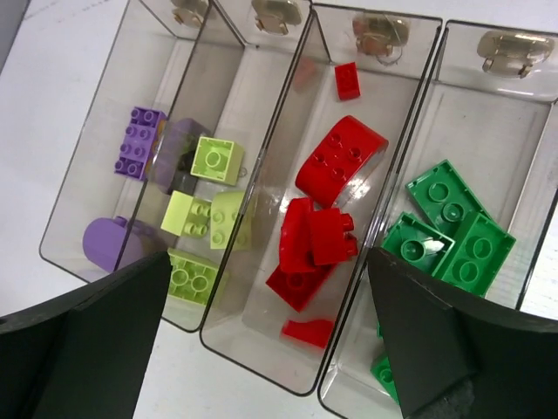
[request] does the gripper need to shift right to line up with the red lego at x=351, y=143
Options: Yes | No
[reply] Yes
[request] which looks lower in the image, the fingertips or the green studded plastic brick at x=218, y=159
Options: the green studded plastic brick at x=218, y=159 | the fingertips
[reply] the fingertips
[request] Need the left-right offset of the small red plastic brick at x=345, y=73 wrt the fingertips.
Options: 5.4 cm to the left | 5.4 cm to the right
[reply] 5.4 cm to the right
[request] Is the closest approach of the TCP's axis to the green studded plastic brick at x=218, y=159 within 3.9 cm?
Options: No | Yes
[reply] No
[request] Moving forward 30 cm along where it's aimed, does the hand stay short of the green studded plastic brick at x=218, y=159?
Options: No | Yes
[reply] No
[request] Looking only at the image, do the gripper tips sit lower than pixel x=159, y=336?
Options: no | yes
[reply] no
